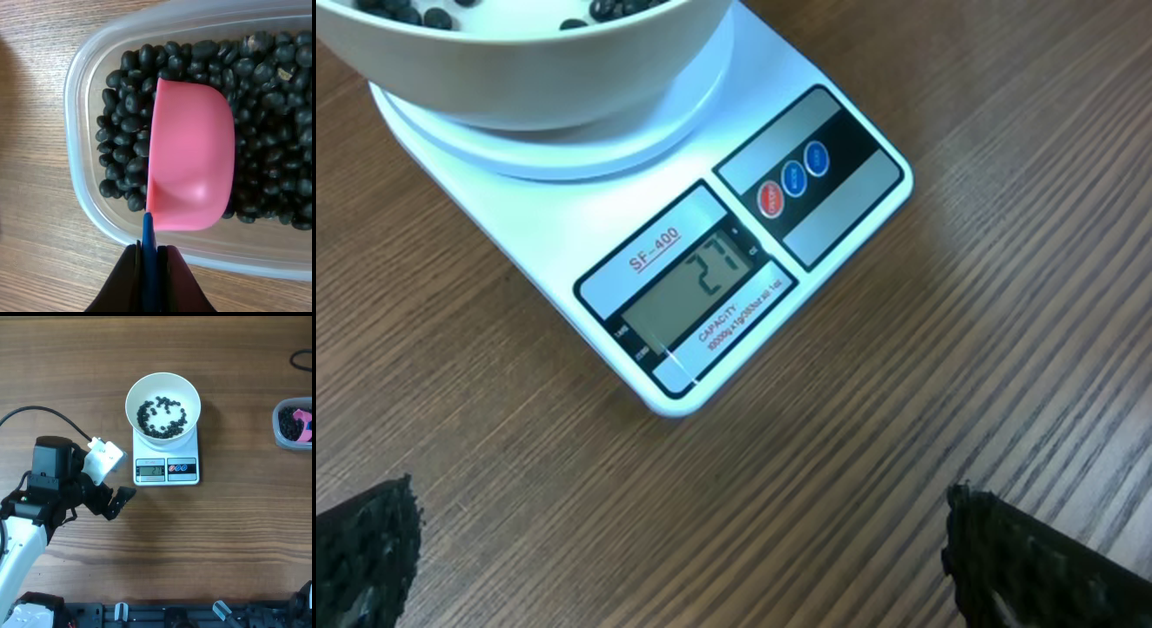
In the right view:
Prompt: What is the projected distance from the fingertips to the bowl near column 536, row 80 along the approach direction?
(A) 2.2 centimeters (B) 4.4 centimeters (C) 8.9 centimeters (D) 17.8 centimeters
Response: C

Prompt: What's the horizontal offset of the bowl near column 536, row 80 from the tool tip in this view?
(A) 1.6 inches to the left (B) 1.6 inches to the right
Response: A

